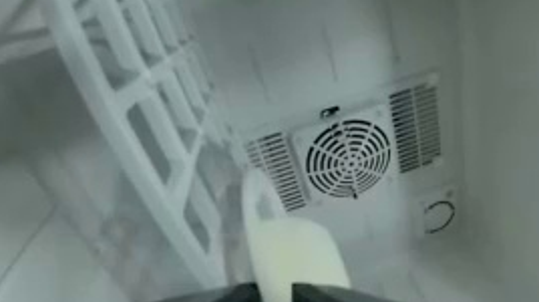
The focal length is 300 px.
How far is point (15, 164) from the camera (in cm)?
18.6
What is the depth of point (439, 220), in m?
0.33
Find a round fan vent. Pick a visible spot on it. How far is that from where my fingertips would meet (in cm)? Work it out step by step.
Where the fingertips would meet: pixel (299, 275), depth: about 11.0 cm
Round fan vent: pixel (348, 156), depth: about 26.5 cm
Forward = object depth - fingertip depth = 26.5 - 11.0 = 15.5 cm
Right of the fingertips: about 5.5 cm
Down from the fingertips: about -3.5 cm
Total distance = sqrt(forward^2 + right^2 + down^2) = sqrt(15.5^2 + 5.5^2 + (-3.5)^2) = 16.8 cm
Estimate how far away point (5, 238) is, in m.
0.16
